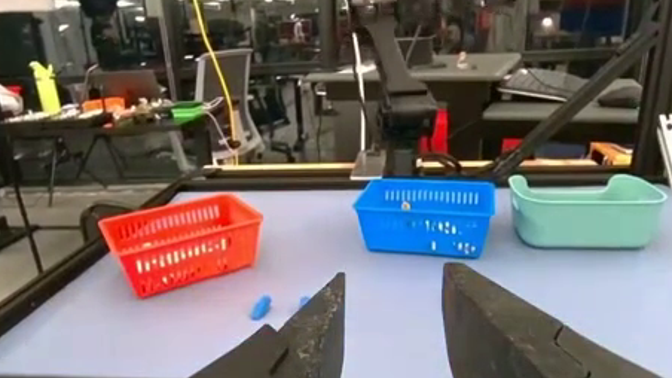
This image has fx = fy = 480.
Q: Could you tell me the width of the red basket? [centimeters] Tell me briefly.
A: I'd put it at 14.1 cm.
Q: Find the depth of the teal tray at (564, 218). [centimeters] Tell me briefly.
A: Its depth is about 49.8 cm.
